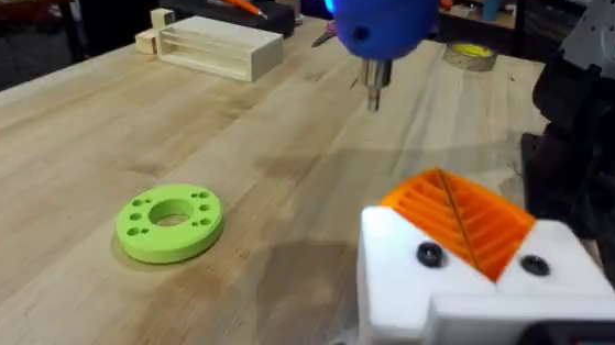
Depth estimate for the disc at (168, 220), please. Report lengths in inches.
14.7 inches.
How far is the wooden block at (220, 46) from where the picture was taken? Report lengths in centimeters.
66.4 centimeters.
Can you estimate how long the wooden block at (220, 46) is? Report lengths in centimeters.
Probably 21.3 centimeters.
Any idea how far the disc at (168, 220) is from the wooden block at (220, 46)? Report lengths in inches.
~14.8 inches
